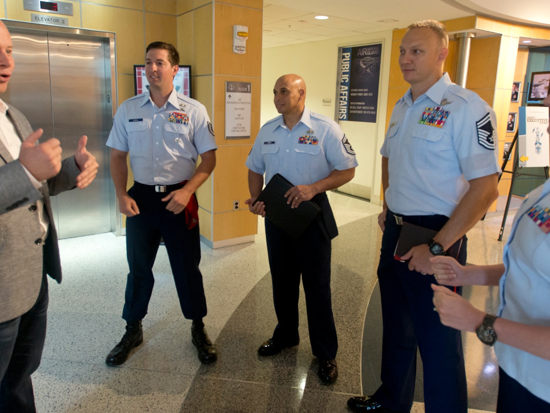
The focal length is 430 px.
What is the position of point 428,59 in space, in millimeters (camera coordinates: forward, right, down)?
(1842, 663, -634)

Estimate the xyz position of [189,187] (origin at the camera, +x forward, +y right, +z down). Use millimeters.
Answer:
(2549, -513, -113)

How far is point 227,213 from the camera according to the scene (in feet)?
16.4

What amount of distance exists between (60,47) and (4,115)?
3.57m

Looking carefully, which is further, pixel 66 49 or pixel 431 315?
pixel 66 49

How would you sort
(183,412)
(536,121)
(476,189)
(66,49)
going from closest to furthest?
(476,189), (183,412), (66,49), (536,121)

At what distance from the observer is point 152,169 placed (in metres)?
2.66

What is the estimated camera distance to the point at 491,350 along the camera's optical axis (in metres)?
3.01

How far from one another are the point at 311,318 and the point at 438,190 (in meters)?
1.18

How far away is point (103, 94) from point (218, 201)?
1.84 m

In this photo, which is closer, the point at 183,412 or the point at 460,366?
the point at 460,366

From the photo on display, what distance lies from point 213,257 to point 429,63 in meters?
3.36

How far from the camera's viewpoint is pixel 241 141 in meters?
4.91

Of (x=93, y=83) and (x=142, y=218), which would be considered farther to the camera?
(x=93, y=83)

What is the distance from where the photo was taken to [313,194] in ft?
7.90

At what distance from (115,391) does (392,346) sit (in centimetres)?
156

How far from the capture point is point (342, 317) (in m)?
3.38

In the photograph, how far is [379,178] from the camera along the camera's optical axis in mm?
7447

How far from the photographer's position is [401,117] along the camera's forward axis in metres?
2.02

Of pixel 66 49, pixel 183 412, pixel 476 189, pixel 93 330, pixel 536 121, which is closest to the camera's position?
pixel 476 189

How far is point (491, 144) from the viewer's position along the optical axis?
5.68 ft

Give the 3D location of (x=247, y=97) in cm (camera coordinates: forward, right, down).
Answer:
(482, -31, -123)

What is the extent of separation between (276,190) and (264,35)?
22.2 feet
